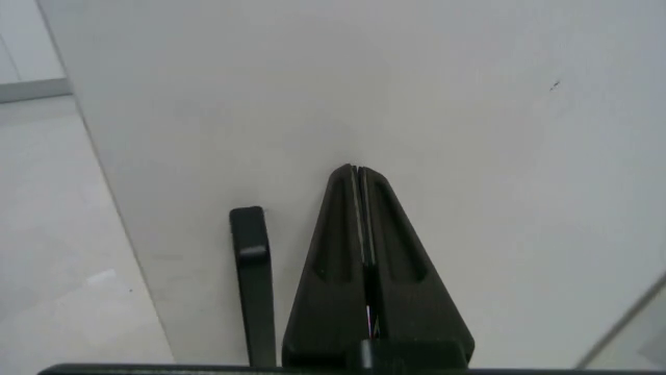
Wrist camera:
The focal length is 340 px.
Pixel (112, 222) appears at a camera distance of 107.3 cm.
